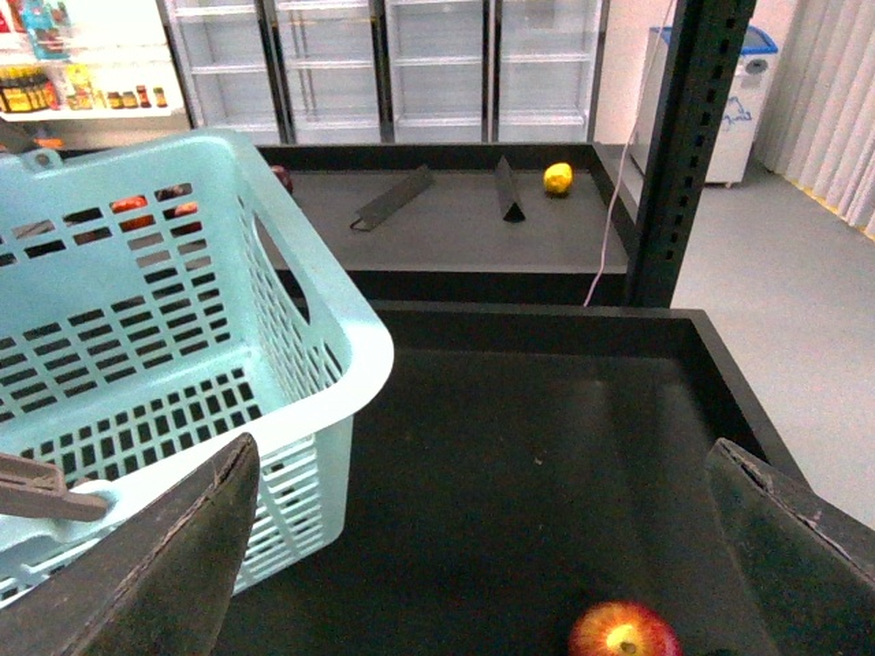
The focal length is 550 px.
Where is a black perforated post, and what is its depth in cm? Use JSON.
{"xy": [708, 28], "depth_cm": 57.6}
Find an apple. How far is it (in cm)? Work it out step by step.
Location: (615, 627)
Opposite edges: (572, 628), (671, 628)
Size in pixels = 671 - 572 = 99 px
True size ~ 7.4 cm
Distance from the camera = focal length * true size / size in pixels = 550 * 7.4 / 99 = 41.1 cm
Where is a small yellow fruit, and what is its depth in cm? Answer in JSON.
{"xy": [557, 176], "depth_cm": 131.5}
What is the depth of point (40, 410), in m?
0.424
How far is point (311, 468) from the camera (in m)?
0.261
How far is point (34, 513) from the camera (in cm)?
16.6
